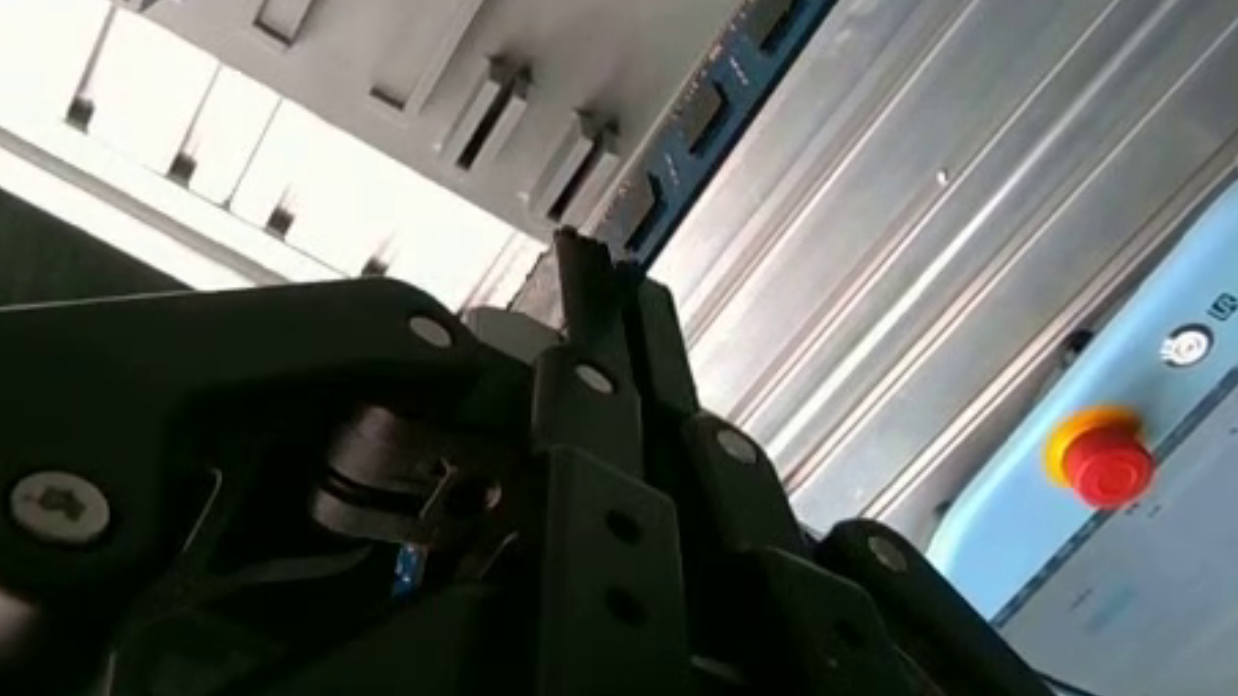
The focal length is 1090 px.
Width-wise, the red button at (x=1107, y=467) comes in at 2.8 cm.
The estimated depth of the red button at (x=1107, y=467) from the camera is 38.8 cm.
